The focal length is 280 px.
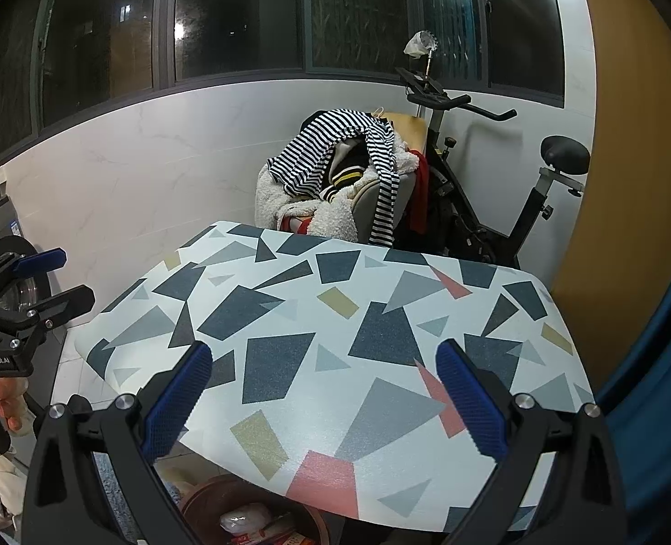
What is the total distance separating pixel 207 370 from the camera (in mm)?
107

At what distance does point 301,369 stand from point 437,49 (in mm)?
1865

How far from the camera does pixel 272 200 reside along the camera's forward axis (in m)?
1.07

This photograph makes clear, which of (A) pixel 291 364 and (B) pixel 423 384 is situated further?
(A) pixel 291 364

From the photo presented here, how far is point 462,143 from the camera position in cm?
126.4

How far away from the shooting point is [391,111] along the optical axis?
53.36 inches

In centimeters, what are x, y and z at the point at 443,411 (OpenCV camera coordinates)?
(14.6, 18.6, 32.2)

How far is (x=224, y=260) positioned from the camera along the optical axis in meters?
0.65

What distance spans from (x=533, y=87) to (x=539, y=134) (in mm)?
275

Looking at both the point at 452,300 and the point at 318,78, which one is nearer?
the point at 452,300

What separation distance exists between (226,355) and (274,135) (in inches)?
42.35

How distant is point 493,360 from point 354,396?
0.769 feet

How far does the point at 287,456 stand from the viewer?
27.7cm

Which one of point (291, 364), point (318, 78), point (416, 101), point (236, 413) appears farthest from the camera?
point (318, 78)

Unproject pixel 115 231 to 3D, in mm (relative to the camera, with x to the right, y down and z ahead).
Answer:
(-1015, -183, 990)

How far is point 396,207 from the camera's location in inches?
38.03

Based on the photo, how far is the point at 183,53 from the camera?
0.87 m

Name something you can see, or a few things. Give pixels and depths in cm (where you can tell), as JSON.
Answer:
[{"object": "collected trash", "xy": [266, 538]}, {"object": "table", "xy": [370, 293], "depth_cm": 54.9}, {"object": "round brown bin", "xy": [207, 497]}]
